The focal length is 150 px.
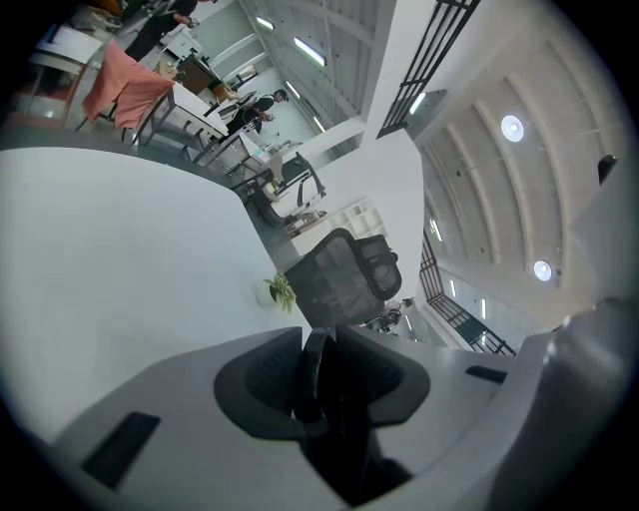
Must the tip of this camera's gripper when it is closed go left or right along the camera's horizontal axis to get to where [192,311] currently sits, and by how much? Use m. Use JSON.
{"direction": "left", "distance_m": 0.193}

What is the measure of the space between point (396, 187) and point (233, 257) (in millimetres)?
3733

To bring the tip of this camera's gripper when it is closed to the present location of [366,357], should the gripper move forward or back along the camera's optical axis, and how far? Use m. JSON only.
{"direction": "back", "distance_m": 0.040}

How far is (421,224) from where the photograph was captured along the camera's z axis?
3193mm

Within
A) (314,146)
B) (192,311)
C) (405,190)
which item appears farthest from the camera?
(405,190)

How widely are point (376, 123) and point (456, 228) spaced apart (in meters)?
5.934

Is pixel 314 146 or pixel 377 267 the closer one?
pixel 377 267

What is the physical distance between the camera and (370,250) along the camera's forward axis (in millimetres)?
688

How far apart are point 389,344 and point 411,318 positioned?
23.049 ft

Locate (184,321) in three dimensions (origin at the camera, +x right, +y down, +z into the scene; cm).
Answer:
(-18.6, 10.0, 16.0)

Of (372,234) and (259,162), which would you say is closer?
(259,162)

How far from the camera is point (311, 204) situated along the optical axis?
3.073 metres

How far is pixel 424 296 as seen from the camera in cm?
502.4

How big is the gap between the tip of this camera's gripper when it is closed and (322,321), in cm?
69.7

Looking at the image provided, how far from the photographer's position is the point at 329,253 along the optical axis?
69.7cm

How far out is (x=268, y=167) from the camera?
62.74 inches

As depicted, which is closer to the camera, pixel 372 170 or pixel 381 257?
pixel 381 257

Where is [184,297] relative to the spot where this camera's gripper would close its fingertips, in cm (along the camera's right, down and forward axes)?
(-20.6, 1.7, 6.7)

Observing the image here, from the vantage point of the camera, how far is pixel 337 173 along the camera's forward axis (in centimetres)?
320.5

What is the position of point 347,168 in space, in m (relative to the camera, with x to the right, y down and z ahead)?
(0.700, -1.884, 3.164)

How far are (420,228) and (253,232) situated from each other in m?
3.895

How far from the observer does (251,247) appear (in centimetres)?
39.2

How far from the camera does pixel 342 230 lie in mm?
698

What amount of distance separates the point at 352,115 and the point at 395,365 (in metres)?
3.929

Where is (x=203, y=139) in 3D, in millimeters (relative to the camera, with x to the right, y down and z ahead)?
(-1341, -1317, 1283)

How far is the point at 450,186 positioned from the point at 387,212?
4.270 meters

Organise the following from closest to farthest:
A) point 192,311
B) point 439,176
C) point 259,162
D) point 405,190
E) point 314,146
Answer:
1. point 192,311
2. point 259,162
3. point 314,146
4. point 405,190
5. point 439,176
